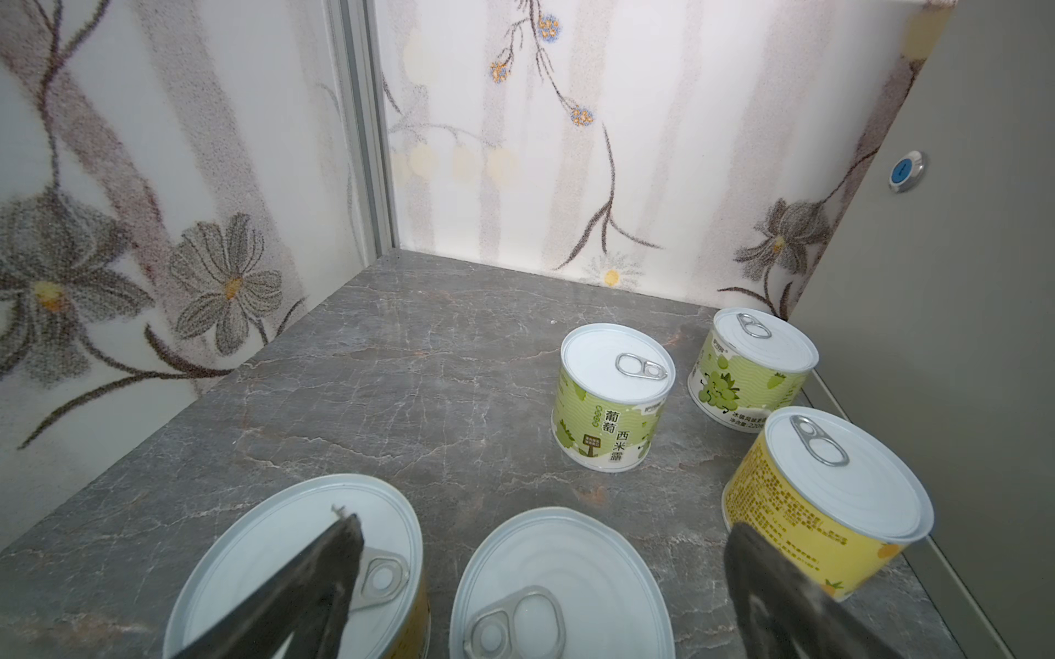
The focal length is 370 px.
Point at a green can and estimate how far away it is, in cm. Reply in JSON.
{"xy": [617, 369], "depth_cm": 23.6}
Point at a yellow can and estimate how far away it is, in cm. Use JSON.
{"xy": [822, 488], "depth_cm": 18.0}
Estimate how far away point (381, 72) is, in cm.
41.6
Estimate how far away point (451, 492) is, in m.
0.222
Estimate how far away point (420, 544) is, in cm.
14.0
